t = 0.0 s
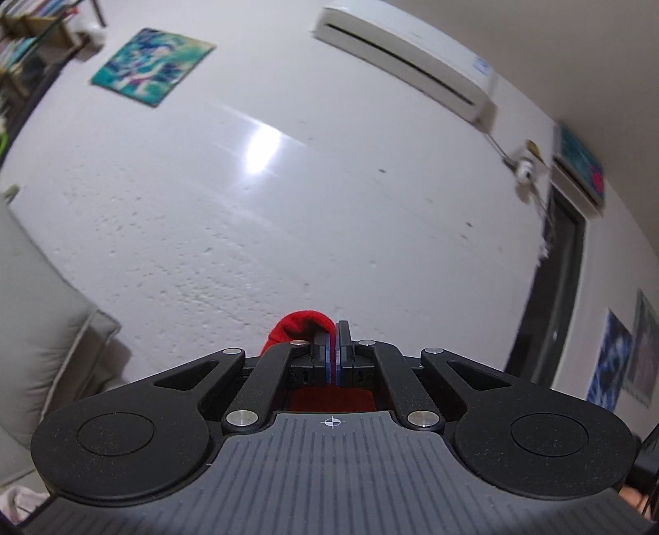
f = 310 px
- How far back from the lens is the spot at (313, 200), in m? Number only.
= 1.024
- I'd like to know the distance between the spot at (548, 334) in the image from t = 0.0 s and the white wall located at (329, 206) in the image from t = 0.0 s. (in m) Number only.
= 1.375
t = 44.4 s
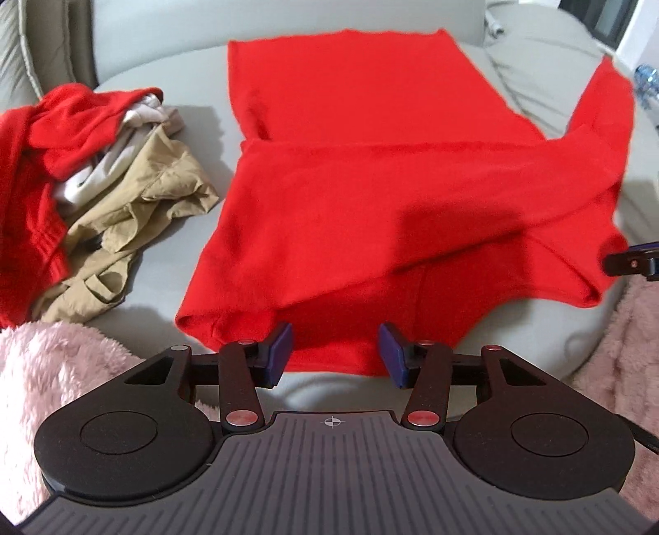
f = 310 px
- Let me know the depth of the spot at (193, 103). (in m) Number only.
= 0.337
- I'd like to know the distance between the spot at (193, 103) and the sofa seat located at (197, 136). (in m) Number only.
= 0.088
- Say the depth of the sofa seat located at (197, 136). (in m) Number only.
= 0.298
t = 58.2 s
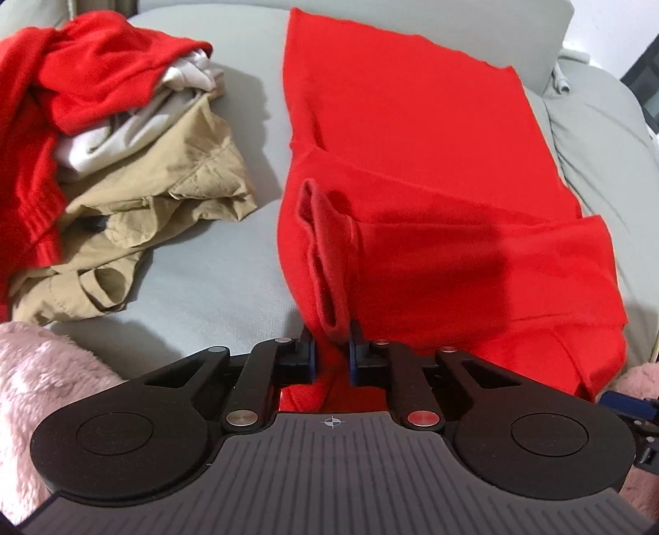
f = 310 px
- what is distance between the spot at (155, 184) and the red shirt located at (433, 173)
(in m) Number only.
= 0.226
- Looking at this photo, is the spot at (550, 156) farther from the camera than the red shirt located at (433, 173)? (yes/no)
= Yes
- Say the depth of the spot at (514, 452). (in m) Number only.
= 0.044
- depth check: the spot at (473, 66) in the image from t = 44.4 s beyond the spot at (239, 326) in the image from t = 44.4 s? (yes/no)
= Yes
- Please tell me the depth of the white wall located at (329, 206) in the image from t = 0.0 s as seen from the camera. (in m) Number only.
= 1.033
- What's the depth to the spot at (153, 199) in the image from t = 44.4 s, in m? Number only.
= 0.182
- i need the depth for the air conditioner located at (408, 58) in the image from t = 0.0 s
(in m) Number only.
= 1.095
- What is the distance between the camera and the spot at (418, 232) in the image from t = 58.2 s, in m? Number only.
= 0.200
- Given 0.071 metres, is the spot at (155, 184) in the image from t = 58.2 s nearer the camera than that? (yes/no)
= No
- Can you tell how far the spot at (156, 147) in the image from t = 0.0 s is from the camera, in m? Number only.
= 0.933
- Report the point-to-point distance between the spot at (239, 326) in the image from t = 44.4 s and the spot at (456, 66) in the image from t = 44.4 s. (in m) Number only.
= 0.463
